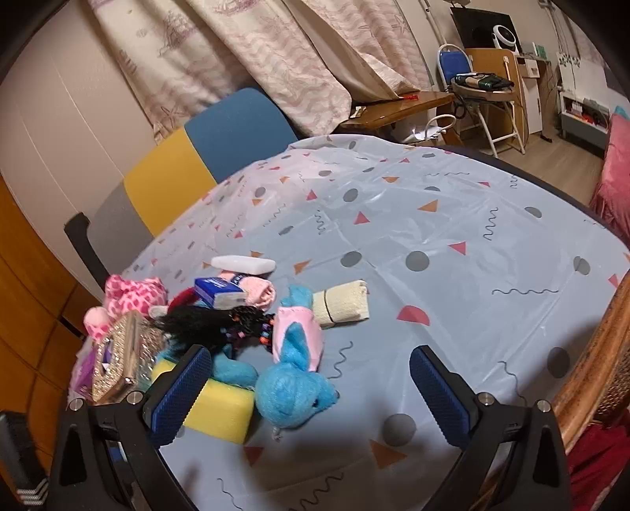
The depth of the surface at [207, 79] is 0.744 meters.
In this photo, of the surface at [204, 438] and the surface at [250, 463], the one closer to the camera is the surface at [250, 463].
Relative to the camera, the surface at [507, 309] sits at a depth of 0.180 meters.
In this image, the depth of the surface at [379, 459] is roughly 0.150 meters.
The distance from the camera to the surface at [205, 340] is 0.252 meters.
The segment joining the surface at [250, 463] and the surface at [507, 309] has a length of 0.305 meters.
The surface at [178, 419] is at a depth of 0.070 meters.
